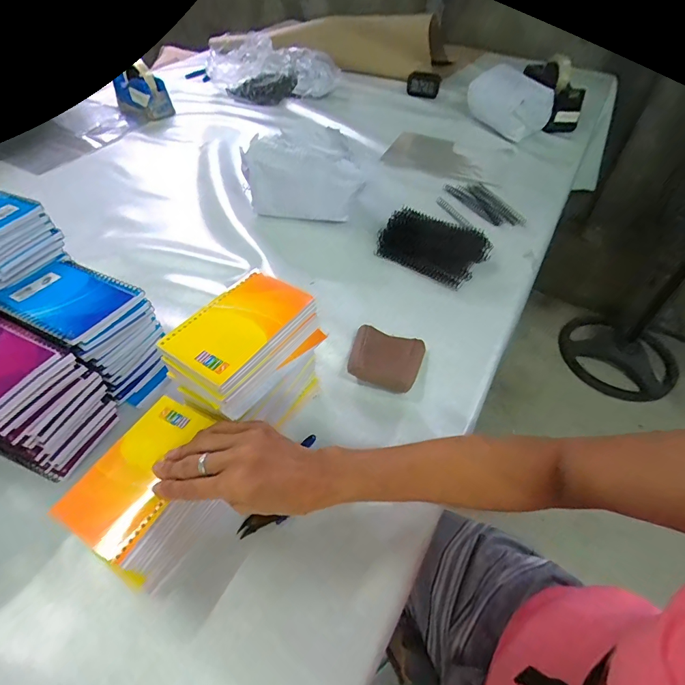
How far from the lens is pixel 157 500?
0.334 meters

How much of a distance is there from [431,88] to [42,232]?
1067 mm

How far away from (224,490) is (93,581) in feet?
0.544

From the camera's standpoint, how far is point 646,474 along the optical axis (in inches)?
11.12

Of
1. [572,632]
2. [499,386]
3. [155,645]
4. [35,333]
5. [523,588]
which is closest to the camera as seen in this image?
[155,645]

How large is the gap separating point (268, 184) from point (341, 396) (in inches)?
16.67

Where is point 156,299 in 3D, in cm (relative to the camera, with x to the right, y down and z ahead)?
(-27.9, -6.5, 60.7)

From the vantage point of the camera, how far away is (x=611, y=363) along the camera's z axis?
1.612 meters

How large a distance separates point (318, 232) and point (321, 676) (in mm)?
597

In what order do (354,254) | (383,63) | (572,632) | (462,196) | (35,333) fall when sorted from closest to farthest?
(572,632), (35,333), (354,254), (462,196), (383,63)

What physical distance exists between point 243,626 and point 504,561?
33.2 cm

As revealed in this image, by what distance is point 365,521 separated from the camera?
394mm

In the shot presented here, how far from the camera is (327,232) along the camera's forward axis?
700 mm

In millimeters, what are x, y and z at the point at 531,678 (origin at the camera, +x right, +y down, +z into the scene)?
(160, 284, 342)

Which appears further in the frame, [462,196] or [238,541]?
[462,196]

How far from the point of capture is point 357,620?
343 millimetres

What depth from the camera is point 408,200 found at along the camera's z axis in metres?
0.776

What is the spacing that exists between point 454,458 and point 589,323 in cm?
179.2

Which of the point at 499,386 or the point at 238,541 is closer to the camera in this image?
the point at 238,541

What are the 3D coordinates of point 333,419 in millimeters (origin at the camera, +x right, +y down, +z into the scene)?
(-10, 91, 482)

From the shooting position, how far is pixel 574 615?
39.1cm

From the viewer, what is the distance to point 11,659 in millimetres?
327

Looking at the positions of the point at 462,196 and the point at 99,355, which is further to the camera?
the point at 462,196
